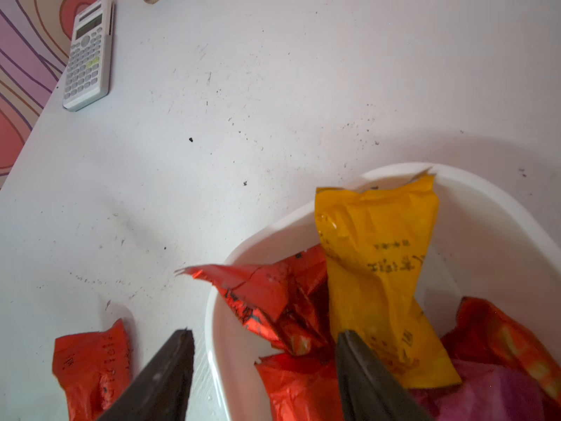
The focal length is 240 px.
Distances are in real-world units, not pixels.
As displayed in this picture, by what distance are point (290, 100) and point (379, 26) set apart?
98 millimetres

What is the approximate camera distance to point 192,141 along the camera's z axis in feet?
0.82

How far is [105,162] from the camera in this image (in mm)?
290

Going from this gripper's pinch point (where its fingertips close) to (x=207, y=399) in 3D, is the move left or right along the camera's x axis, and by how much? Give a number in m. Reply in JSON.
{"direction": "left", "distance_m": 0.057}

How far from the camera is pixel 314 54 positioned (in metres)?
0.23

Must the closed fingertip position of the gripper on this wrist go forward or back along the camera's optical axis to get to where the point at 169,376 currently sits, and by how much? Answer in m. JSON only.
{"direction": "back", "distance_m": 0.024}

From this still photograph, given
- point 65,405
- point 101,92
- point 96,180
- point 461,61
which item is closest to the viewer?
point 461,61

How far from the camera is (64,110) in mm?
348

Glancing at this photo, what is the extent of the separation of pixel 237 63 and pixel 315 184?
0.529ft

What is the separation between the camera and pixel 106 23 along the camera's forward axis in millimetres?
341

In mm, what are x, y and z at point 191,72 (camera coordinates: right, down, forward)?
(-106, -153, 275)

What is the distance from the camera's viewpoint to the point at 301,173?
8.12 inches

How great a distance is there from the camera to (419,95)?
19.2cm

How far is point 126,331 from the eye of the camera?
22.6 cm

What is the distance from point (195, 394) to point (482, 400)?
0.634 feet

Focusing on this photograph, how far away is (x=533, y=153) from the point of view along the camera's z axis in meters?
0.16

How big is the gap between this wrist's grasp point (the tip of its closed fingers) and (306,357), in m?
0.04

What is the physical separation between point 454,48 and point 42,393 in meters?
0.50

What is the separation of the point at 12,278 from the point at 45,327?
0.337ft

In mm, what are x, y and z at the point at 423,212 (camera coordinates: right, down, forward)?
(60, 1, 103)

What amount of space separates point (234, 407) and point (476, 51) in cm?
28.5

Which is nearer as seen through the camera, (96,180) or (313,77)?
(313,77)

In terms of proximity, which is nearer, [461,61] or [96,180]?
[461,61]

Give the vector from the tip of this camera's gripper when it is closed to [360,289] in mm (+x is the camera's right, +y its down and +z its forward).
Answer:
(39, -17, 13)

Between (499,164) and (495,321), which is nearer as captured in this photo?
(495,321)

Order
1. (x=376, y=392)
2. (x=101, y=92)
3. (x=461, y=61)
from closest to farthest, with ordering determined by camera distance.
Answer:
(x=376, y=392), (x=461, y=61), (x=101, y=92)

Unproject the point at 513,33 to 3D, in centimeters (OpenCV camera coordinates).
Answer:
(17.2, -12.2, 18.2)
